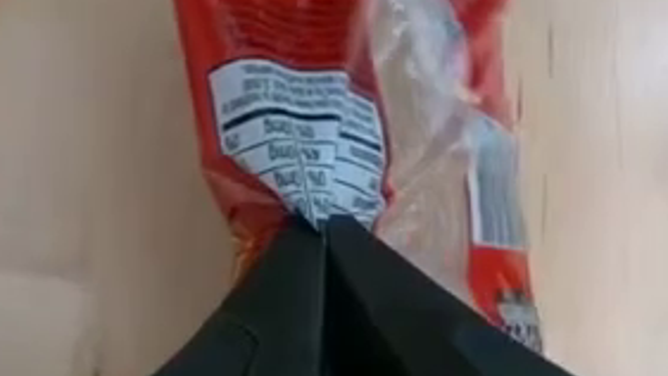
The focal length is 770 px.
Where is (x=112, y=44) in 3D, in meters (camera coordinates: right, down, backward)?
(-0.049, -0.032, -0.165)

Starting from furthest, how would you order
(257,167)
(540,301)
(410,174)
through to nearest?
1. (540,301)
2. (410,174)
3. (257,167)

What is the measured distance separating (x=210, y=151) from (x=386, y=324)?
4.2cm

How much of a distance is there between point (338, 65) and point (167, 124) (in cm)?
6.2

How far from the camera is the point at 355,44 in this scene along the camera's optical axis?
12.2cm

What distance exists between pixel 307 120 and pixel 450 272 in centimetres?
3.6

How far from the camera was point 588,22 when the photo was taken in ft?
0.754

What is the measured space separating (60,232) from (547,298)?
0.119 meters

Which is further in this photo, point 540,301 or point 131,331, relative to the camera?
point 540,301

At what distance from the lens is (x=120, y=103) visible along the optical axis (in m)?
0.163

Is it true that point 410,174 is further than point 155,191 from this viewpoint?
No

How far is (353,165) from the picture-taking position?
0.370 ft

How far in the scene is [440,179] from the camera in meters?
0.129

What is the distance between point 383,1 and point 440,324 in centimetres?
7.0

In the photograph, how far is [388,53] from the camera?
126 millimetres

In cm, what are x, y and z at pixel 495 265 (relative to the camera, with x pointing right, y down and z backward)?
(2.7, 1.3, -13.4)

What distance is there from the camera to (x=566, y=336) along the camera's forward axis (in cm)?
19.9

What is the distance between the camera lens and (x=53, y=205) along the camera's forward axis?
152 millimetres

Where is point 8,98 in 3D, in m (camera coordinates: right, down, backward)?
(-0.068, -0.018, -0.152)

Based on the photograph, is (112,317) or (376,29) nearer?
(376,29)

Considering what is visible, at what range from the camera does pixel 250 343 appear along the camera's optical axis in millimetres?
68

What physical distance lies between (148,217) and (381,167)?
6.3 centimetres

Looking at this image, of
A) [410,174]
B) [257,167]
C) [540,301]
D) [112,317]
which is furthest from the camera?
[540,301]
